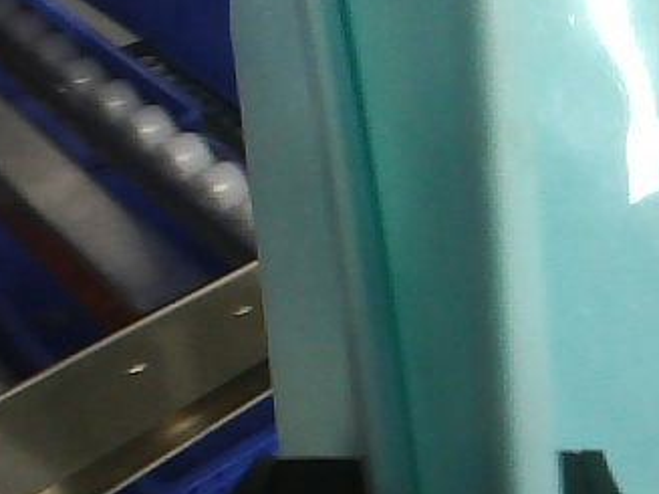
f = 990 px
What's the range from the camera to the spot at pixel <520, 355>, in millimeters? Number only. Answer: 81
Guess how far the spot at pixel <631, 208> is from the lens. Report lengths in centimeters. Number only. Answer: 17.3
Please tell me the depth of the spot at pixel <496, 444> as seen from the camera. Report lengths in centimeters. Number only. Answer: 8.1
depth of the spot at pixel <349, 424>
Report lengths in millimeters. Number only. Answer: 108
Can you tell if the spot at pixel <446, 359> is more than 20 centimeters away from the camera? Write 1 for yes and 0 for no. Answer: 0
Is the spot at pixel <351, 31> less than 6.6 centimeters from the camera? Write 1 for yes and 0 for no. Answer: 0
